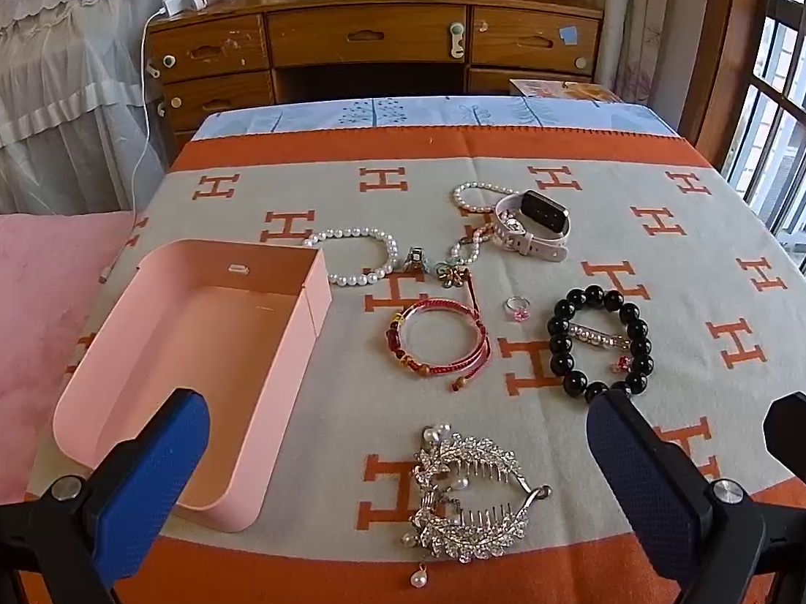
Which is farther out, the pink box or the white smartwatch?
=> the white smartwatch
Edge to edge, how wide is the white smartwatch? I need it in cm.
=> 6.7 cm
